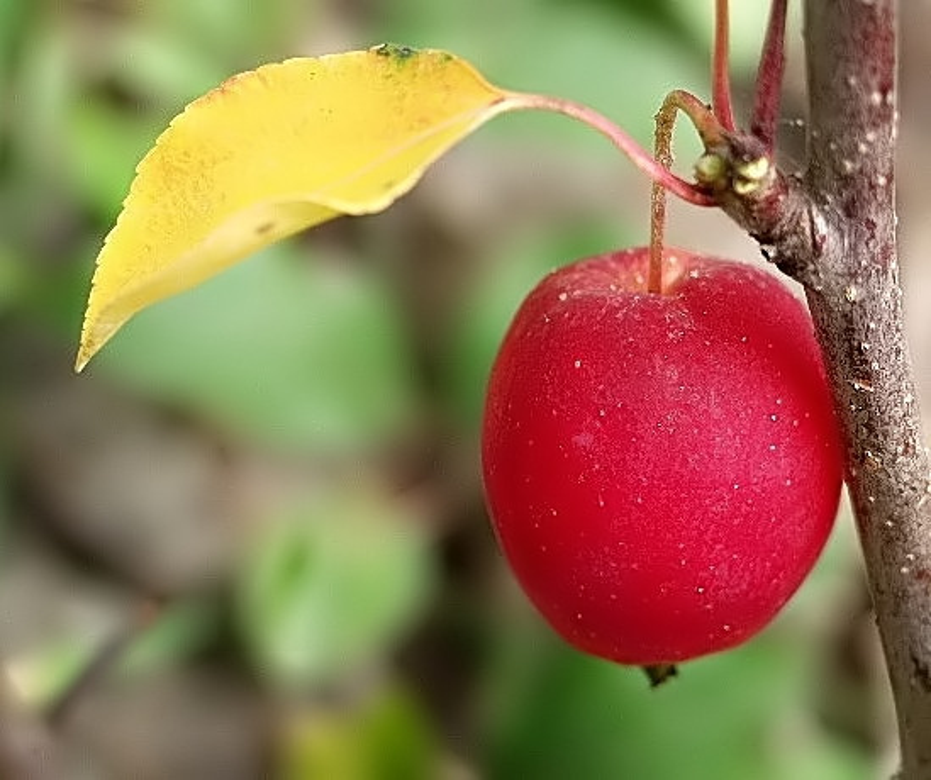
the red apple aperture needed (centimetres) ... 2.7
